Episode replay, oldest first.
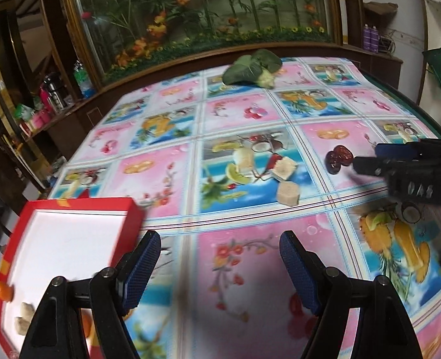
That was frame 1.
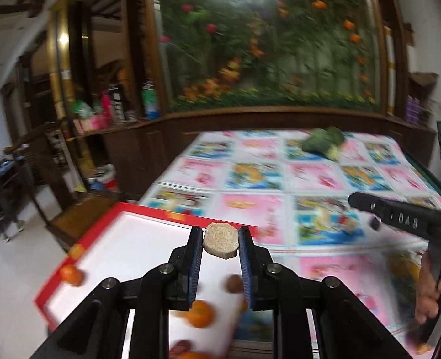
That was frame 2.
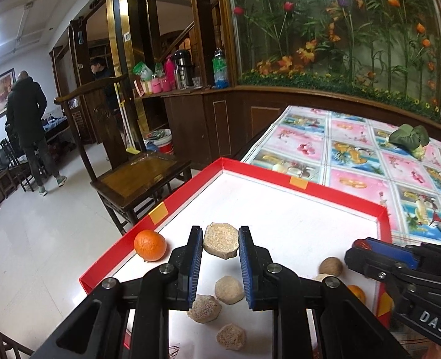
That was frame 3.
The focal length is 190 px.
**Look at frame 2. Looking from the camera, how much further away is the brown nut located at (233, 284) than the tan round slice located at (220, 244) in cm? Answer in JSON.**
{"estimate_cm": 8.4}

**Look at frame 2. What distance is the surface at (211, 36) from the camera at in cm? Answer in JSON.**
{"estimate_cm": 110.8}

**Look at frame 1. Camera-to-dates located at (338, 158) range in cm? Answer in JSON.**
{"estimate_cm": 18.5}

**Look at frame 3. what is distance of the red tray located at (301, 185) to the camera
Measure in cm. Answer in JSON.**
{"estimate_cm": 24.4}

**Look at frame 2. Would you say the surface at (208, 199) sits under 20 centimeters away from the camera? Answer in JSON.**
{"estimate": false}

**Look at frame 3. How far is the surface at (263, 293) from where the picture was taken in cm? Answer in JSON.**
{"estimate_cm": 6.5}

